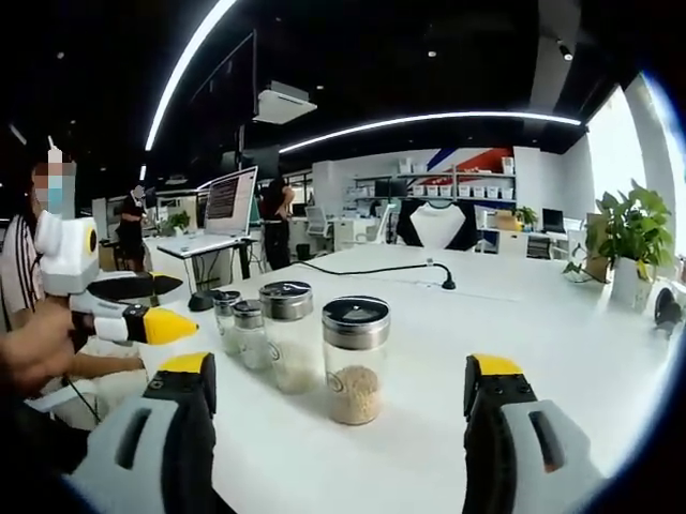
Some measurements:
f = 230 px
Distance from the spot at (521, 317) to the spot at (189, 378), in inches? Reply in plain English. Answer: The spot at (189, 378) and the spot at (521, 317) are 20 inches apart.
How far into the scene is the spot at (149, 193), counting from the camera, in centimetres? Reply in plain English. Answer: The spot at (149, 193) sits 297 centimetres from the camera.
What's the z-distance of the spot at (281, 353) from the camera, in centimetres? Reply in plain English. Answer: Along the camera's viewing axis, the spot at (281, 353) is 21 centimetres out.
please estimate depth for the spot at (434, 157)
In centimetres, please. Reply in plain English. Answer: Seen from the camera, the spot at (434, 157) lies at a depth of 480 centimetres.
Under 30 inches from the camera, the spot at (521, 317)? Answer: yes
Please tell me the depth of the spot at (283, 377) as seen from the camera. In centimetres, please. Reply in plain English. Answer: The depth of the spot at (283, 377) is 22 centimetres.
